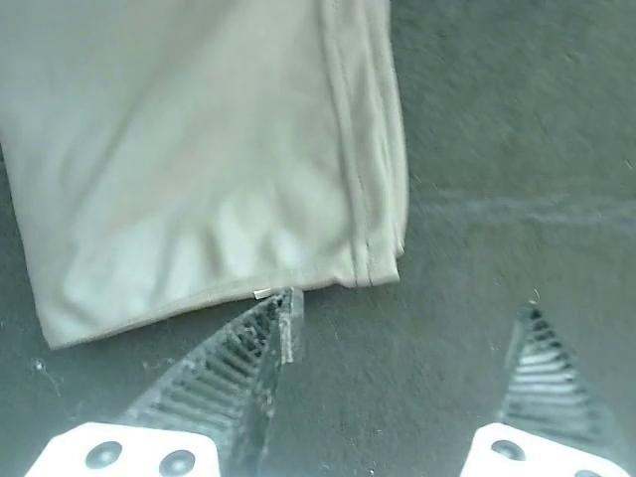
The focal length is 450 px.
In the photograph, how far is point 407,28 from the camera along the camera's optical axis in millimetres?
205

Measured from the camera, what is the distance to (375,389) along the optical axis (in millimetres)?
229

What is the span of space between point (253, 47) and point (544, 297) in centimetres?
18.2

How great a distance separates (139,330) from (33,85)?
12.5 cm

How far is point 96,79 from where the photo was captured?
207mm

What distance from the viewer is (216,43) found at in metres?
0.203

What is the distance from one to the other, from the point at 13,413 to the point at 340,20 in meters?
0.258

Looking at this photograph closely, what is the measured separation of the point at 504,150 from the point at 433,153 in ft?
0.109

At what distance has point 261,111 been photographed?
20.9 cm

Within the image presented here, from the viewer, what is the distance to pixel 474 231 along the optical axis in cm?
21.7

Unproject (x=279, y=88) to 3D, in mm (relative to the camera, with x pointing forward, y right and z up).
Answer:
(207, -23, 69)

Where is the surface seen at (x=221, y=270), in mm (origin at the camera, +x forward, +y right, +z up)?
(203, -49, -14)

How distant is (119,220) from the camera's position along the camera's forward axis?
205 millimetres

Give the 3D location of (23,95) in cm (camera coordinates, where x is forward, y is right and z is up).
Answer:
(20.7, -14.1, 6.6)

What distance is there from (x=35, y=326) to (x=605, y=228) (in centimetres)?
28.7

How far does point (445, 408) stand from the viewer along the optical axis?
23.0 centimetres

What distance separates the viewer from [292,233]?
8.11 inches

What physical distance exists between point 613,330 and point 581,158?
8.7cm
